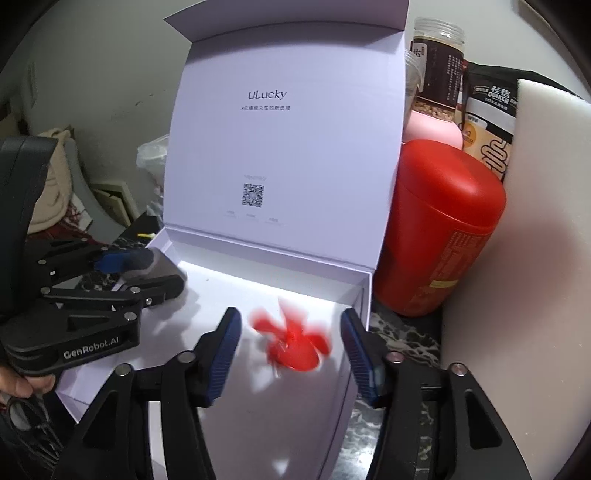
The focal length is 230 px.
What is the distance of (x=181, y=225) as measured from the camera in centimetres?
22.0

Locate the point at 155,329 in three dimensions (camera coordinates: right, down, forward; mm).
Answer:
(-143, 82, 198)

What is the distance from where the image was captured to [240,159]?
0.595 ft

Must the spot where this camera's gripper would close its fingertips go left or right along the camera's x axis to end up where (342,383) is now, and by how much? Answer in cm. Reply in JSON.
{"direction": "right", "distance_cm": 3.9}

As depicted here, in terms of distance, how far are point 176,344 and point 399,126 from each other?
0.899ft

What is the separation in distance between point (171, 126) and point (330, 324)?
0.263 m

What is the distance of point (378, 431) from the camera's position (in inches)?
5.48

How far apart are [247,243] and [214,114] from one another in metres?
0.128

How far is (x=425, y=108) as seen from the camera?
171mm

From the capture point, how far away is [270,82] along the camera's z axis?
0.155 metres

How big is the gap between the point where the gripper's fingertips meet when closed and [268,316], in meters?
0.092

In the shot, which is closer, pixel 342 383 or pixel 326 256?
pixel 342 383

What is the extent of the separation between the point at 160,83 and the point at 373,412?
0.666m

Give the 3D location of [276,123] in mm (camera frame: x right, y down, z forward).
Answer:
(-12, -105, 164)

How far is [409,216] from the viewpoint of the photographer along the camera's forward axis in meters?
0.150

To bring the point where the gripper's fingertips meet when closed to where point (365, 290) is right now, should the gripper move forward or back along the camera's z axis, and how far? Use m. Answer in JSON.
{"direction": "forward", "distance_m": 0.048}

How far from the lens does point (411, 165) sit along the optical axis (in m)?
0.135

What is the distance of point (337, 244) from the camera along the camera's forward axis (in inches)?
7.11

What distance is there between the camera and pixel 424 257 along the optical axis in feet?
0.502

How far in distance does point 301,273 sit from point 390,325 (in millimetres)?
106

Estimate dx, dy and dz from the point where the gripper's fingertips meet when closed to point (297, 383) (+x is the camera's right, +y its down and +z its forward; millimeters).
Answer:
(4, 74, 40)

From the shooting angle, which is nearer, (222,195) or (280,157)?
(280,157)

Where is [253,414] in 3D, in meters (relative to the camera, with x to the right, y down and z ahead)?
(-0.031, 0.133, 0.150)

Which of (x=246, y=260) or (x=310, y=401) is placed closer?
(x=310, y=401)

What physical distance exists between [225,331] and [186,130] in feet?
0.656
